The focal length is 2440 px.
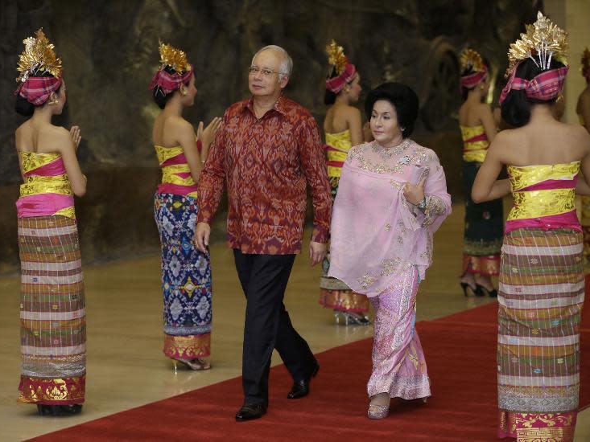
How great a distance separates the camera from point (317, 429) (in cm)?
1034

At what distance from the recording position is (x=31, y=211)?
1105 cm

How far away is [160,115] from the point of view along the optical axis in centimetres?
1342

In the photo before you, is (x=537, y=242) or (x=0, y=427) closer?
(x=537, y=242)

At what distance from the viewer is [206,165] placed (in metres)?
10.9

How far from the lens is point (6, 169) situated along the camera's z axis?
20630 mm

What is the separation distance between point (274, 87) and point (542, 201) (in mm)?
1871

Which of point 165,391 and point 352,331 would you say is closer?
point 165,391

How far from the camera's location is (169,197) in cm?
1313

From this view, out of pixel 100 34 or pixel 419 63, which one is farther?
pixel 419 63

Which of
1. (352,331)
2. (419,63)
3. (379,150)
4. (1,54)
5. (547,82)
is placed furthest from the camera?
(419,63)

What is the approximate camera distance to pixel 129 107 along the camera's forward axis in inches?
923

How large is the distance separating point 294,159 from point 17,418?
5.96 feet

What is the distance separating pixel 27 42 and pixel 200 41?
1388 centimetres

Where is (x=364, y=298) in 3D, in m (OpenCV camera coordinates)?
(0.45, 0.50, 15.80)

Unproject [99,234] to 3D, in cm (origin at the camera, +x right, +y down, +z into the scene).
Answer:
(-180, 12, 2250)

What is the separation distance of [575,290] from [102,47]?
1403 cm

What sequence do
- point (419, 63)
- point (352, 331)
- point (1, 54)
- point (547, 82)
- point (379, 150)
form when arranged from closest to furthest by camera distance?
point (547, 82)
point (379, 150)
point (352, 331)
point (1, 54)
point (419, 63)

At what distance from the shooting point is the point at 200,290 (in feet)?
43.3

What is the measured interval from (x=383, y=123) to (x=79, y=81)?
12052mm

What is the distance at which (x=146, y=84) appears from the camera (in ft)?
77.9

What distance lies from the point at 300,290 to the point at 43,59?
8248mm

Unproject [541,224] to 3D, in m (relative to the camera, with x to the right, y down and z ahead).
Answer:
(0.92, 0.01, 9.14)
